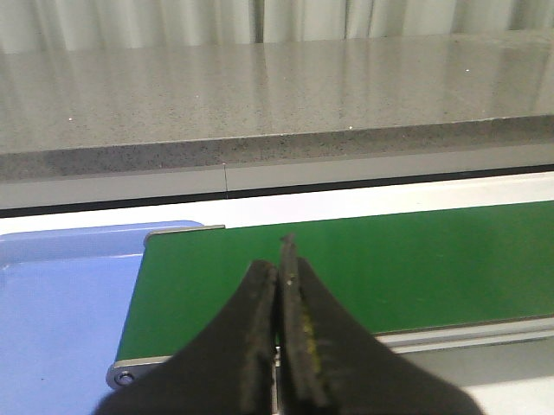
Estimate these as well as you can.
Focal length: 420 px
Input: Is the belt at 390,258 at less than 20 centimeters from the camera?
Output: No.
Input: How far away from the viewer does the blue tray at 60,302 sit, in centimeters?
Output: 43.9 centimeters.
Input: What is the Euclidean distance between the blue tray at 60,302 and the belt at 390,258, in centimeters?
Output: 33.4 centimeters.
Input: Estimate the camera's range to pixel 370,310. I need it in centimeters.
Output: 33.0 centimeters.
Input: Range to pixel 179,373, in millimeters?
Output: 62 millimeters.
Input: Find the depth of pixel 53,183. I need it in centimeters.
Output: 58.1 centimeters.
